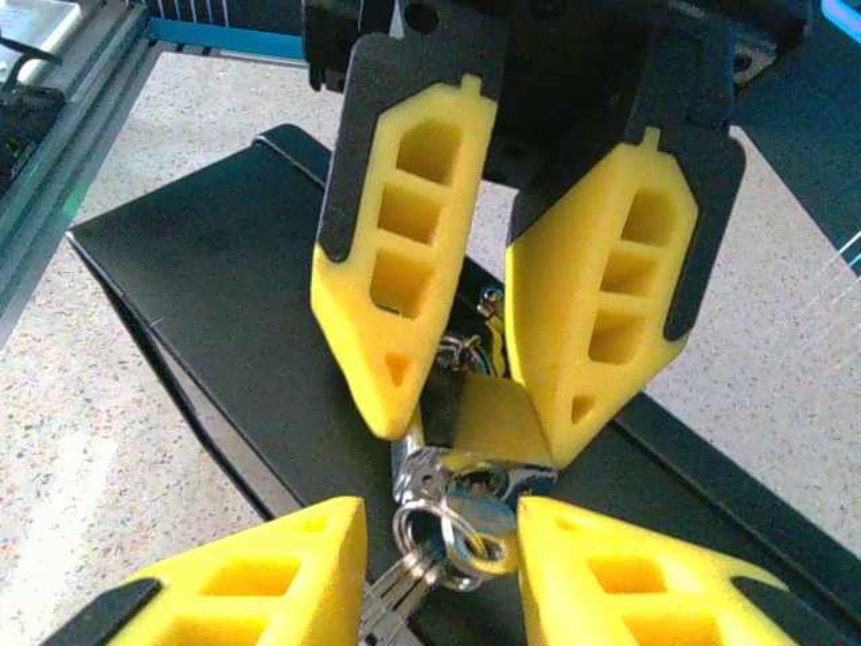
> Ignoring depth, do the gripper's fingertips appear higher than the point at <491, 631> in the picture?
Yes.
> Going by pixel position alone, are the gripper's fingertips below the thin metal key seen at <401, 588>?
No.
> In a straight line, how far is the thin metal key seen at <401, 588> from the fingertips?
Something like 1.5 centimetres.
